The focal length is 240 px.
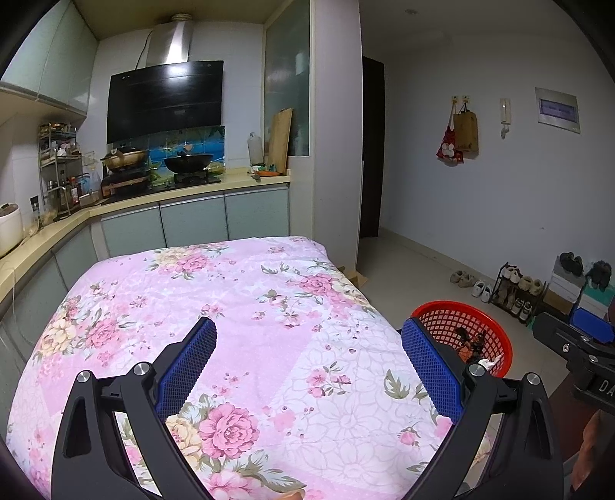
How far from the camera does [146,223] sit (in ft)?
3.35

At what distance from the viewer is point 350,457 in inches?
6.16

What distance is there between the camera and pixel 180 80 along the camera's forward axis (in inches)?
43.17

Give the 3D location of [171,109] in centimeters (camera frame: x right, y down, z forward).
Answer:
(-90.4, -97.5, 116.5)

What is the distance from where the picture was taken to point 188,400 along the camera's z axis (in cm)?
20.7

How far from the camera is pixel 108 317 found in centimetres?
30.6

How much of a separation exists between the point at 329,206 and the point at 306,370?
3.390 feet

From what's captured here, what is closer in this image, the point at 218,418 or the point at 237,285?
the point at 218,418

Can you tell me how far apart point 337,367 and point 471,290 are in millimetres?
1826

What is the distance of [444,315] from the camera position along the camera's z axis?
40.2 centimetres

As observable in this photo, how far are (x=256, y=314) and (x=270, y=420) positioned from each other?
0.19 meters

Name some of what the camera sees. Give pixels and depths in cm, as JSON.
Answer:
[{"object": "pink floral cloth", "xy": [231, 308], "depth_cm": 37.0}, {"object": "kitchen counter", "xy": [173, 192], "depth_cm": 104.8}]

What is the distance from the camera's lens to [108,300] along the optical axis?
0.34m

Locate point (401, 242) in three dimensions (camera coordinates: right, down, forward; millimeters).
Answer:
(1015, -140, 2429)

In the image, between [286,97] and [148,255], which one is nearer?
[148,255]

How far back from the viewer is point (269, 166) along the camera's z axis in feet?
4.73

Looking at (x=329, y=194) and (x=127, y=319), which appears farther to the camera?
(x=329, y=194)

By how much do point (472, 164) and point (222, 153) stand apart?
1995mm
